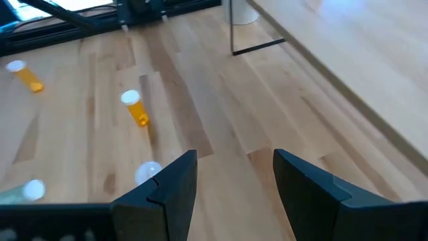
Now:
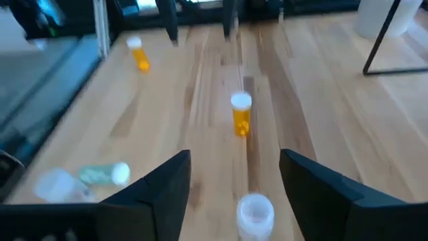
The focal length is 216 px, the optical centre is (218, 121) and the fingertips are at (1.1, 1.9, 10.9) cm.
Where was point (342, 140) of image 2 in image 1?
[220, 109]
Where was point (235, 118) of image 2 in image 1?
[133, 112]
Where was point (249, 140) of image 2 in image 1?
[150, 127]
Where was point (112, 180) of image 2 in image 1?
[26, 199]
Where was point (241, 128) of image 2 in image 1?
[142, 120]
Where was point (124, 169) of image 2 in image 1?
[38, 185]
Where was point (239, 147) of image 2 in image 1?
[142, 136]
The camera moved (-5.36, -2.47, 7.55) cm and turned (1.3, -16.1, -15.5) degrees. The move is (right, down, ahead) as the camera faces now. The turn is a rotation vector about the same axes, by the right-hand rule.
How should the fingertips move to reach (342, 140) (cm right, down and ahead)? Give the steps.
In image 1: (220, 109)
Lens distortion: small
Corrected for the turn = (220, 109) rotated by (-1.3, 16.1, 15.5) degrees = (284, 123)
Shift in x = 284 − 342 = -58 px
Pixels from centre = 284 − 218 = 66 px
Depth = (focal length × move right − pixels from centre × move ahead) / shift = (216 × (-5.36) − 66 × 7.55) / (-58) = (-1157.76 − 498.3) / (-58) = -1656.06 / (-58) = 28.6 cm
Right of the camera = (x − centre x) × depth / focal length = (342 − 218) × 28.6 / 216 = 16.4 cm
Down from the camera = (y − centre y) × depth / focal length = (140 − 121) × 28.6 / 216 = 2.5 cm
From the fingertips = (right, down, depth) − fingertips = (16.4, 2.5, 28.6) − (1.1, 1.9, 10.9) = (15.3, 0.6, 17.7) cm
If I closed now, would that point be between the fingertips? no
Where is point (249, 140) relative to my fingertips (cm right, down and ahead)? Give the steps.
In image 1: (150, 127)
Lens distortion: small
Corrected for the turn = (150, 127) rotated by (-1.3, 16.1, 15.5) degrees = (212, 122)
Shift in x = 212 − 249 = -37 px
Pixels from centre = 212 − 218 = -6 px
Depth = (focal length × move right − pixels from centre × move ahead) / shift = (216 × (-5.36) − (-6) × 7.55) / (-37) = (-1157.76 − (-45.3)) / (-37) = -1112.46 / (-37) = 30.1 cm
Right of the camera = (x − centre x) × depth / focal length = (249 − 218) × 30.1 / 216 = 4.3 cm
Down from the camera = (y − centre y) × depth / focal length = (140 − 121) × 30.1 / 216 = 2.6 cm
From the fingertips = (right, down, depth) − fingertips = (4.3, 2.6, 30.1) − (1.1, 1.9, 10.9) = (3.2, 0.7, 19.2) cm
If I closed now, would that point be between the fingertips? no
